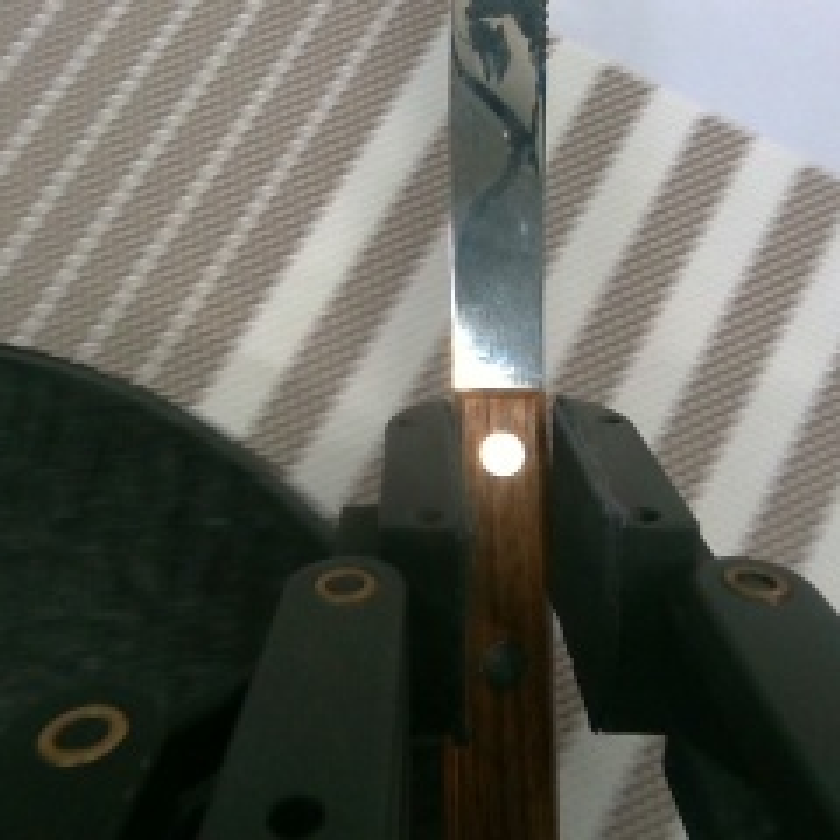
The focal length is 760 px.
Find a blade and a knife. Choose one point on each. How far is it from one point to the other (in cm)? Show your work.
Blade: pixel (491, 274), depth: about 9.5 cm
Knife: pixel (498, 761), depth: about 8.6 cm
Difference in the image plane: about 5.7 cm
Depth difference = 9.5 - 8.6 = 0.9 cm
Distance = sqrt(difference in the image plane^2 + depth difference^2) = sqrt(5.7^2 + 0.9^2) = 5.8 cm
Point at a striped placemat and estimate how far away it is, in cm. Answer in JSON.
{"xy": [120, 183], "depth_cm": 15.4}
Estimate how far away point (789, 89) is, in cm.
15.5
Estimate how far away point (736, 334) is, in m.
0.145
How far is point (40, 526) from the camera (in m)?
0.124
